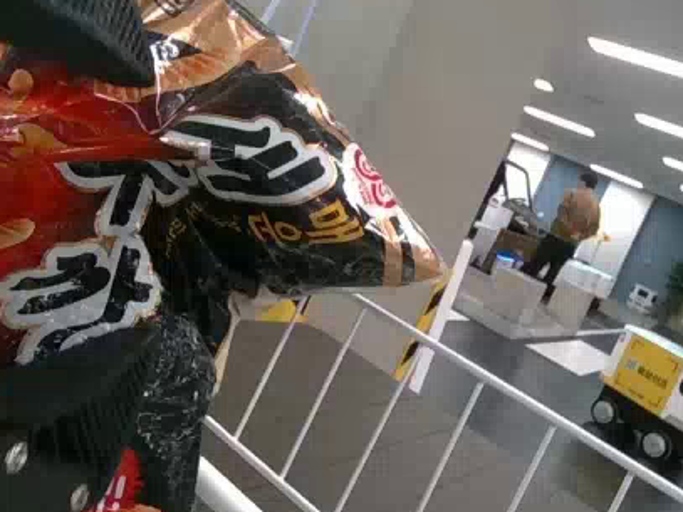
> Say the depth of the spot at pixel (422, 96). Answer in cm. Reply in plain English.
The range from the camera to the spot at pixel (422, 96) is 160.0 cm.
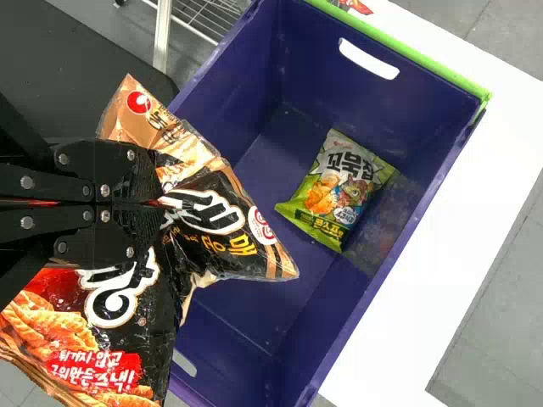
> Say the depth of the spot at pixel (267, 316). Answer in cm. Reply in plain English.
The range from the camera to the spot at pixel (267, 316) is 37.5 cm.
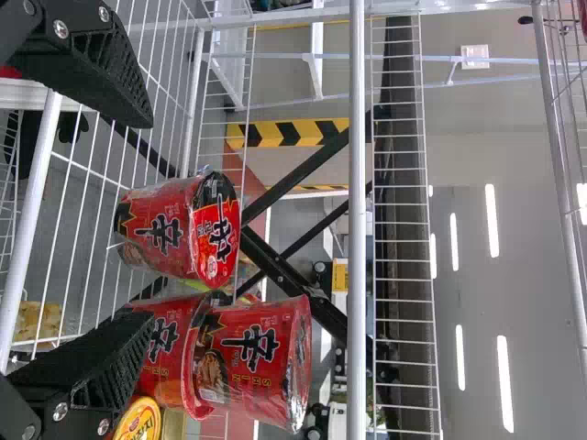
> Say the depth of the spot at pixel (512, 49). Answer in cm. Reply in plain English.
The range from the camera to the spot at pixel (512, 49) is 160.7 cm.
